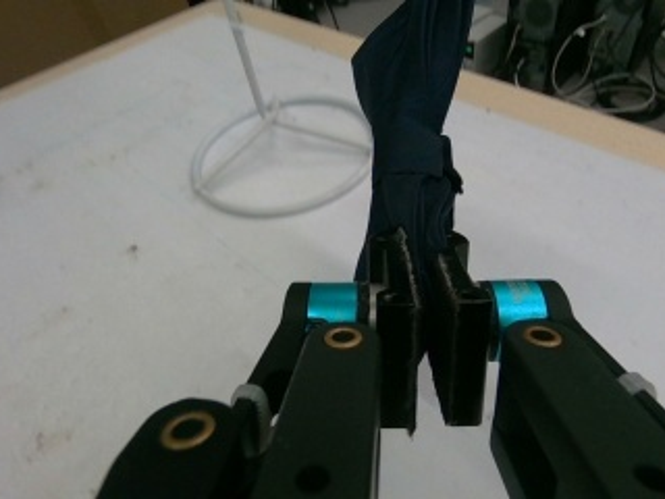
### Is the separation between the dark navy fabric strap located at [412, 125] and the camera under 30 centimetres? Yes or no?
Yes.

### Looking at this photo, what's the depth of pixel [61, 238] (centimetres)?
31.0 centimetres from the camera.

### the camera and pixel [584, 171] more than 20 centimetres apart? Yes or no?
Yes.

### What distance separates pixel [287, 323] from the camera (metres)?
0.085 metres.

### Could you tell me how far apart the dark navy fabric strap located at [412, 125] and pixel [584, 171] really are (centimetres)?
Straight line: 19.5 centimetres.

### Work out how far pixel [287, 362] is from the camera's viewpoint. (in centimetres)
Maybe 7.5 centimetres.

